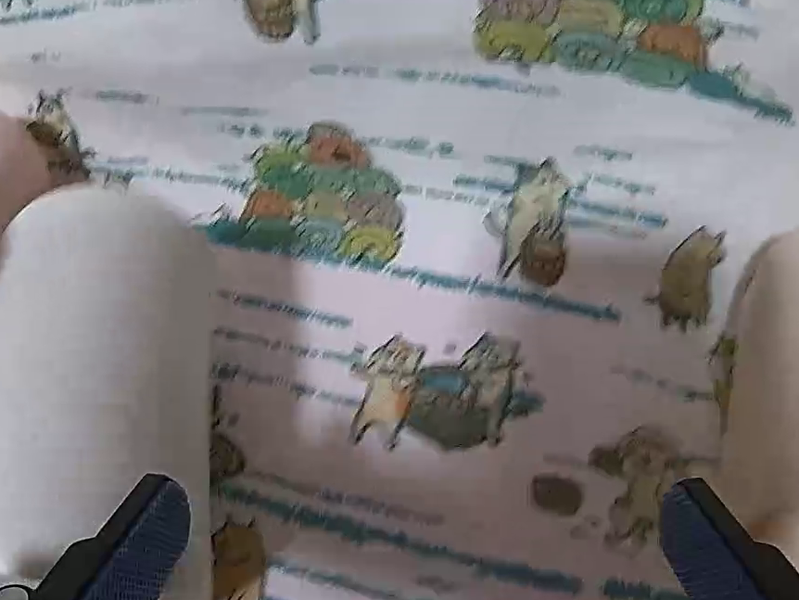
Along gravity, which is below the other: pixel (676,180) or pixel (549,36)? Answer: Pixel (676,180)
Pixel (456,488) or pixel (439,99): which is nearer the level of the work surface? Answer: Pixel (456,488)
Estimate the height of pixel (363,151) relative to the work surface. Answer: Approx. 40 mm
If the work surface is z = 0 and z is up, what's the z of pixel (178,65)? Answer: Approx. 80 mm
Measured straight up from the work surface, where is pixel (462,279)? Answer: Approx. 0 mm
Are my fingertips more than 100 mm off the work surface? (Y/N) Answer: N
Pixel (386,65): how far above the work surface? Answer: Approx. 80 mm
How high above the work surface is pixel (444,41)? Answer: Approx. 91 mm
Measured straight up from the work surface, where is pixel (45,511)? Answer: Approx. 69 mm
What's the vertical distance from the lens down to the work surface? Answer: Approx. 170 mm
